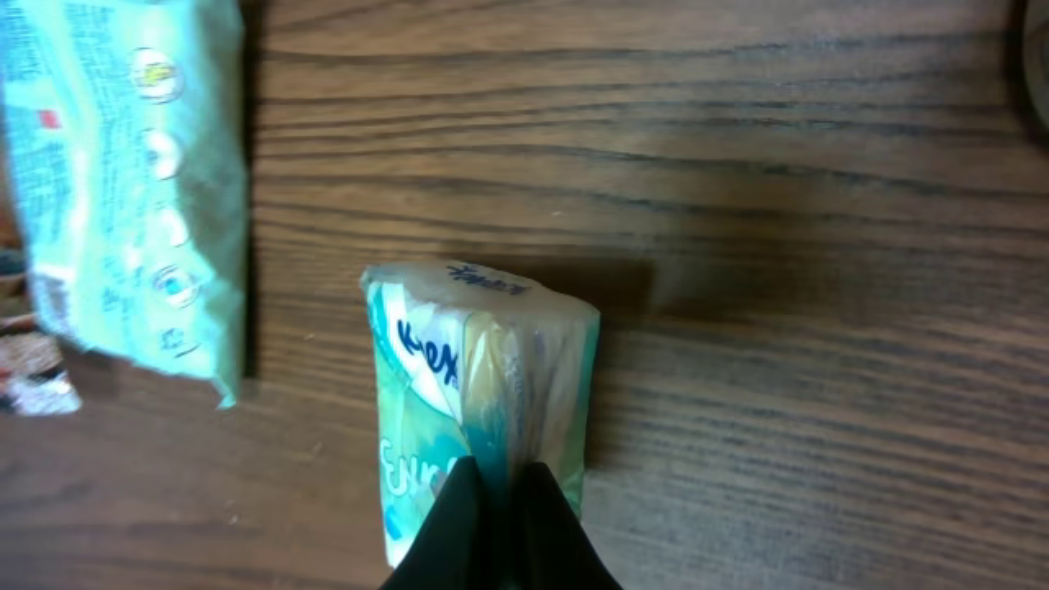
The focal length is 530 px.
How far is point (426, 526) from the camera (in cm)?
6.9
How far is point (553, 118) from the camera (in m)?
0.125
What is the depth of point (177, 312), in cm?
15.1
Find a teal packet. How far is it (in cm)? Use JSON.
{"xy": [485, 338], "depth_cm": 8.1}
